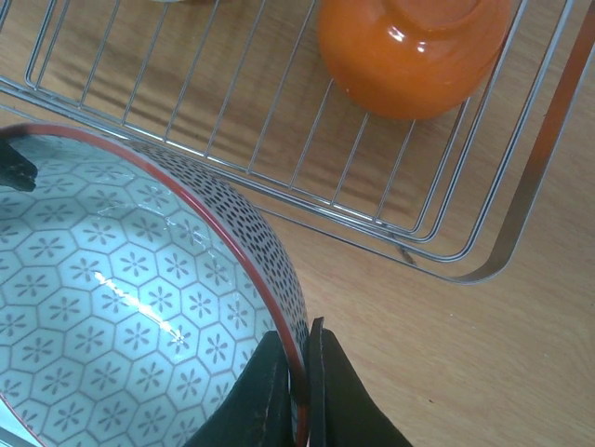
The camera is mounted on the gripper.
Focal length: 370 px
What's nearer the camera in this picture, the surface at (340,113) or the surface at (93,248)?
A. the surface at (93,248) B. the surface at (340,113)
A.
In this image, which is closer: the surface at (185,386) or the surface at (544,397)?
A. the surface at (544,397) B. the surface at (185,386)
B.
The surface at (363,24) or the surface at (554,280): which one is nearer the camera?
A. the surface at (554,280) B. the surface at (363,24)
B.
How far into the scene is the surface at (500,353), counting from the camera?
A. 11 inches B. 15 inches
A.
The surface at (500,353) is how far from the surface at (93,248)?
A. 11 inches B. 19 inches C. 6 inches
A.
